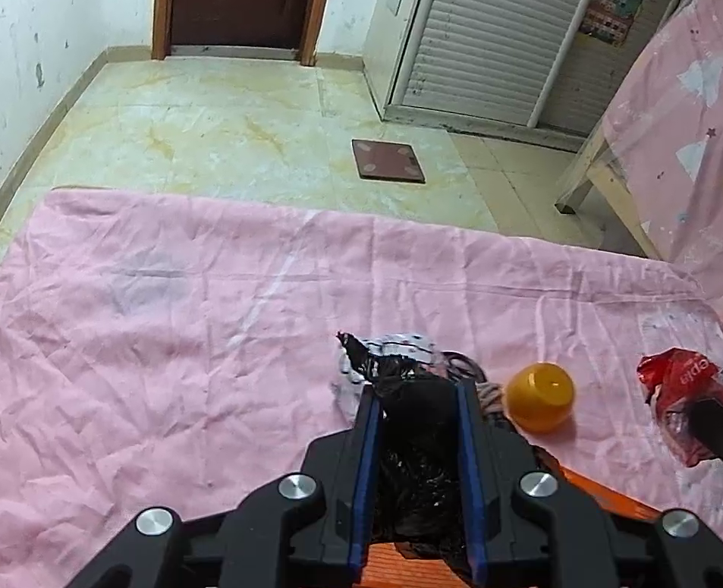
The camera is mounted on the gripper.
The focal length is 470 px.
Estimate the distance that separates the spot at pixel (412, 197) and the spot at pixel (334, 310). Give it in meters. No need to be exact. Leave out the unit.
1.5

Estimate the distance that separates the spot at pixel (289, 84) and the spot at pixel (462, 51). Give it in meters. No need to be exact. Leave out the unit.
0.9

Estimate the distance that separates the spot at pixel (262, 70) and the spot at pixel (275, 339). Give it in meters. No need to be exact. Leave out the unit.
2.3

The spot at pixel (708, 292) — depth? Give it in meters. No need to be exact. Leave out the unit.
1.1

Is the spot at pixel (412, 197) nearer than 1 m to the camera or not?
No.

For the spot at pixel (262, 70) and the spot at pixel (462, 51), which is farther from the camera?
spot at pixel (262, 70)

